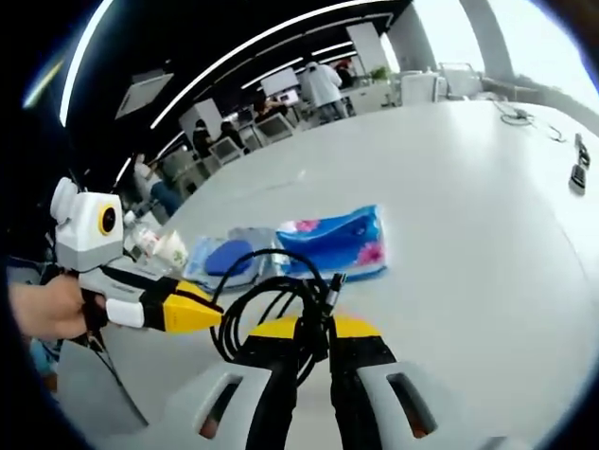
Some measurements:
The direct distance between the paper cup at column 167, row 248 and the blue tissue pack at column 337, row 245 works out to 31.6 cm.
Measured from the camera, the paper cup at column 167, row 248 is 32.4 cm away.
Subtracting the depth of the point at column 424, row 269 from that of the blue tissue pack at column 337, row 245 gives 6.5 cm.
